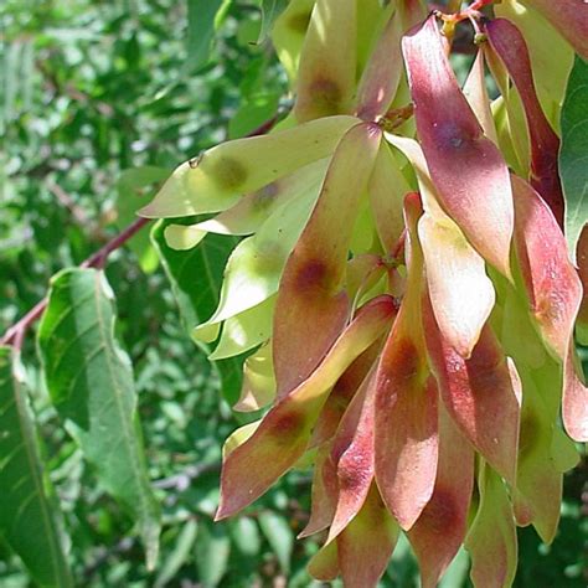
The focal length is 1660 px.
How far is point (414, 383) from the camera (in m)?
0.186
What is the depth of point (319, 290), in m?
0.195
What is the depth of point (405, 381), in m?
0.185
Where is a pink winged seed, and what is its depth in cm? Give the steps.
Pixel: (407, 400)
Edge pixels: (405, 529), (412, 194)
Apparent span = √((412 − 405)² + (529 − 194)²) = 335 px
Real span ≈ 3.7 cm
Depth = focal length × real span / apparent span = 1660 × 3.7 / 335 = 18.3 cm
